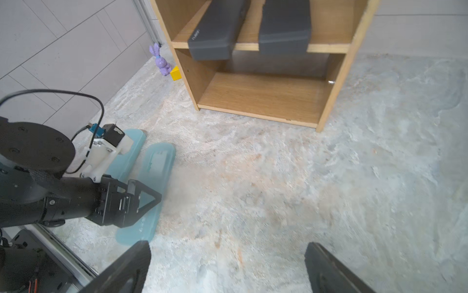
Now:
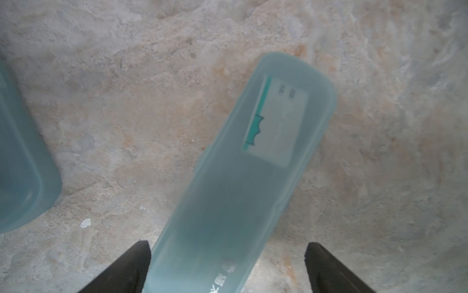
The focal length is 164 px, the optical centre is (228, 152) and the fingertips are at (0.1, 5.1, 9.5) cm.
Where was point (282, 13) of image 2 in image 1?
[253, 142]
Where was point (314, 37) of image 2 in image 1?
[266, 151]
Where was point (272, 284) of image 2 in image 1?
[230, 263]
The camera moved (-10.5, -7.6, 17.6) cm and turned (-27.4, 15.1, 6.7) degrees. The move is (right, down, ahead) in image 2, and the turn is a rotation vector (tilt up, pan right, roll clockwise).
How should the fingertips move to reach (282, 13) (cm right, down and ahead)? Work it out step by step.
Match in image 1: (253, 142)
Lens distortion: small
With the camera's turn undone = (253, 142) rotated by (27.4, -15.1, -6.7) degrees = (202, 53)
Disparity in x = 202 - 282 = -80 px
Pixels from centre = 202 - 228 = -26 px
Depth = (focal length * move right - pixels from centre * move ahead) / disparity = (164 * (-10.5) - (-26) * 17.6) / (-80) = (-1722 - (-457.6)) / (-80) = -1264.4 / (-80) = 15.8 cm
Right of the camera: about 5.3 cm
Down from the camera: about -12.5 cm
From the fingertips = (right, down, depth) - fingertips = (5.3, -12.5, 15.8) - (0.1, 5.1, 9.5) = (5.2, -17.6, 6.3) cm
Between the fingers? no
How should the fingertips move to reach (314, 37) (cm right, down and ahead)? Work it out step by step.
Match in image 1: (266, 151)
Lens distortion: small
With the camera's turn undone = (266, 151) rotated by (27.4, -15.1, -6.7) degrees = (218, 64)
Disparity in x = 218 - 314 = -96 px
Pixels from centre = 218 - 228 = -10 px
Depth = (focal length * move right - pixels from centre * move ahead) / disparity = (164 * (-10.5) - (-10) * 17.6) / (-96) = (-1722 - (-176)) / (-96) = -1546 / (-96) = 16.1 cm
Right of the camera: about 8.6 cm
Down from the camera: about -10.6 cm
From the fingertips = (right, down, depth) - fingertips = (8.6, -10.6, 16.1) - (0.1, 5.1, 9.5) = (8.5, -15.7, 6.6) cm
Between the fingers? no
